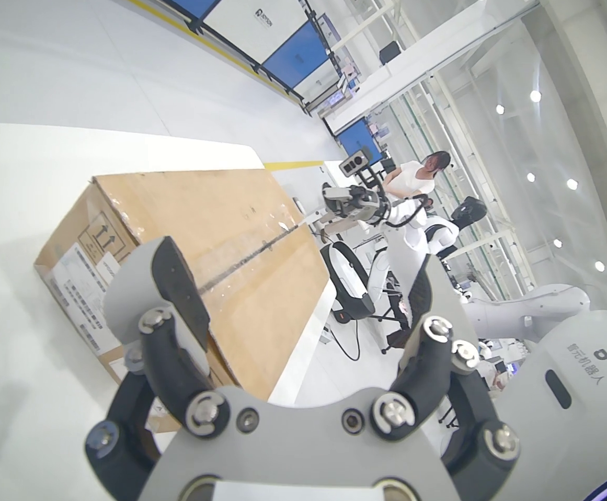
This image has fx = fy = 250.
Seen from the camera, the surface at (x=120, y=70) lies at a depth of 1.4 m.
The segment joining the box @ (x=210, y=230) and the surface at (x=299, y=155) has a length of 3.7 m.
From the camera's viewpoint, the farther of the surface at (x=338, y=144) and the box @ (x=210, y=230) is the surface at (x=338, y=144).
